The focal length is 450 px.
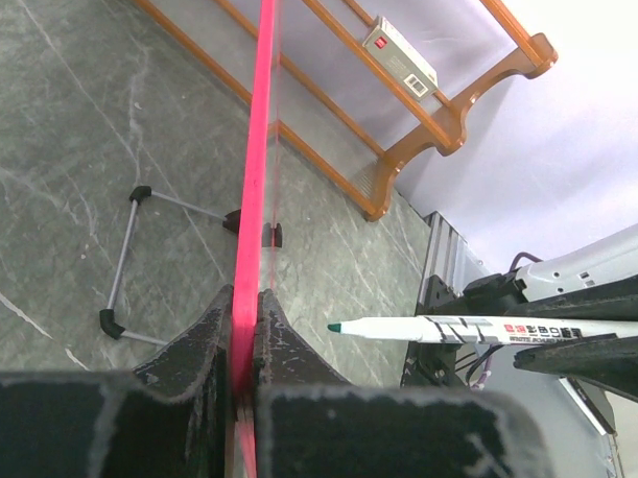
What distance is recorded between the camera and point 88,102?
17.05 inches

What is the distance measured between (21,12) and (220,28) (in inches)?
12.11

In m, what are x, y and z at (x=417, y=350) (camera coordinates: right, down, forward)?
(0.128, 0.148, 0.615)

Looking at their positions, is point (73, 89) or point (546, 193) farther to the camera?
point (546, 193)

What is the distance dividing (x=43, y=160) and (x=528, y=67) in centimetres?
60.0

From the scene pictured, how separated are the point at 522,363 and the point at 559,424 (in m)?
0.765

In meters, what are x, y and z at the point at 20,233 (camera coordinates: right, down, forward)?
(-0.232, -0.005, 0.325)

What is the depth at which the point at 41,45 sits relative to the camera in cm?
42.6

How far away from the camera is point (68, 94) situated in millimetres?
421

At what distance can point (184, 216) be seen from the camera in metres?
0.451

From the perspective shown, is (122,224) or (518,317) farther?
(122,224)

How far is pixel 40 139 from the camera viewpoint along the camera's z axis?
376 millimetres

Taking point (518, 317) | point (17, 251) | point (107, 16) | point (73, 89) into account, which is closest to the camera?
point (518, 317)

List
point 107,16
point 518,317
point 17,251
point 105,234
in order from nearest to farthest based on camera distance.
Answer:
point 518,317 < point 17,251 < point 105,234 < point 107,16

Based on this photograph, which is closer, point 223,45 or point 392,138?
point 223,45

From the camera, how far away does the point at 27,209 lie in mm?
338

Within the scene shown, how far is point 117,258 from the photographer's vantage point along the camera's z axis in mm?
375

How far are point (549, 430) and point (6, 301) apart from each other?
81.4cm

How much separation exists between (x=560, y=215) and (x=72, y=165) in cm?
79.1

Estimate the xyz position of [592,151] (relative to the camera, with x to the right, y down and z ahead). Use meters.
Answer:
(0.432, -0.139, 0.766)

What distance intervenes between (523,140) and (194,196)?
57.4 centimetres

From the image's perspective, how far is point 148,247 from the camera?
402mm

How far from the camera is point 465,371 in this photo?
676 millimetres
